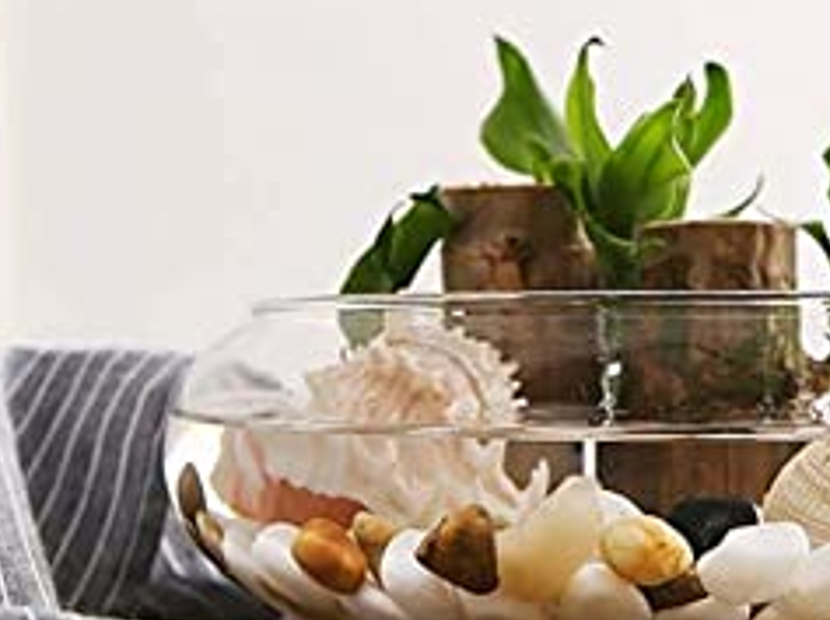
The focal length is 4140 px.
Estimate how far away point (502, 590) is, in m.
1.03
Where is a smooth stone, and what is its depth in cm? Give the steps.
Position in the image: (551, 541)
Endpoints: (513, 593), (597, 485)
Size in the image = sqrt((597 - 513)**2 + (593 - 485)**2) = 137 px
Physical size ~ 3.4 cm
Depth = focal length * physical size / size in the image = 4140 * 3.4 / 137 = 102.7 cm
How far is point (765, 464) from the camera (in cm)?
102.9
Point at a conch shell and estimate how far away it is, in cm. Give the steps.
Position in the image: (390, 457)
Endpoints: (222, 453), (520, 415)
Size in the image = sqrt((520 - 222)**2 + (453 - 415)**2) = 300 px
Physical size ~ 7.6 cm
Depth = focal length * physical size / size in the image = 4140 * 7.6 / 300 = 104.9 cm
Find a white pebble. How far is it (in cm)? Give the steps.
Position in the image: (754, 562)
Endpoints: (702, 583), (807, 537)
Size in the image = sqrt((807 - 702)**2 + (583 - 537)**2) = 115 px
Physical size ~ 2.8 cm
Depth = focal length * physical size / size in the image = 4140 * 2.8 / 115 = 100.8 cm
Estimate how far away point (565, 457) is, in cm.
102.7
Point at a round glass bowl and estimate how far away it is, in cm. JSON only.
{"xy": [670, 481], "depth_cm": 102.6}
